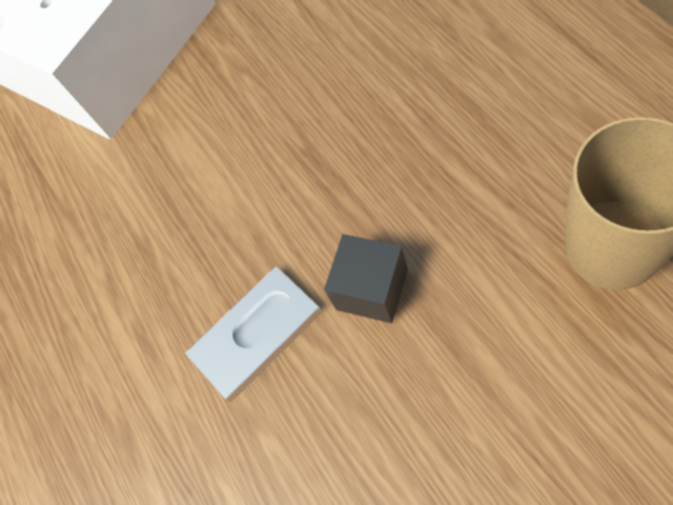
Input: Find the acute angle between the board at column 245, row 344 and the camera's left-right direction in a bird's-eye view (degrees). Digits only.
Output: 44
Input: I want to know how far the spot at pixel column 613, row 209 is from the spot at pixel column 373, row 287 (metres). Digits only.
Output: 0.142
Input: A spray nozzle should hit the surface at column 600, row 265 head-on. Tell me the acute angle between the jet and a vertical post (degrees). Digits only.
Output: 86
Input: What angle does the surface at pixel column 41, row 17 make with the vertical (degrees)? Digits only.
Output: 90
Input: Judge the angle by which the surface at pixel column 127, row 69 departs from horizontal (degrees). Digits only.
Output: 90
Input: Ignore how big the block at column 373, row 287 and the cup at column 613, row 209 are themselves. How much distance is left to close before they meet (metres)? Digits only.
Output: 0.085
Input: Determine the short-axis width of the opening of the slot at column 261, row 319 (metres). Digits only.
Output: 0.019
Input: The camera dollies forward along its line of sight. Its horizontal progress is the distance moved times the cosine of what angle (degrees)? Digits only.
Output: 64
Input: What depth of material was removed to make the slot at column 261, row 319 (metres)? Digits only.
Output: 0.006
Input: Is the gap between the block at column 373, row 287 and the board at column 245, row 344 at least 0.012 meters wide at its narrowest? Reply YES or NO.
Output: NO
